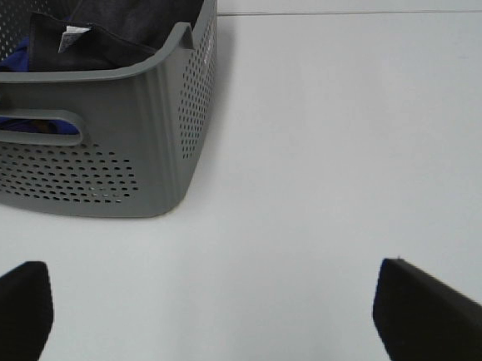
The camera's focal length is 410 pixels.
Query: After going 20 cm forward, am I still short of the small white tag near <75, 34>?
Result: Yes.
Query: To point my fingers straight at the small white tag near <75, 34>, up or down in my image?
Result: up
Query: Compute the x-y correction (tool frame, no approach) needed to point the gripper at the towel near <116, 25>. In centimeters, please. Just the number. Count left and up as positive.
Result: 10.9, 7.2
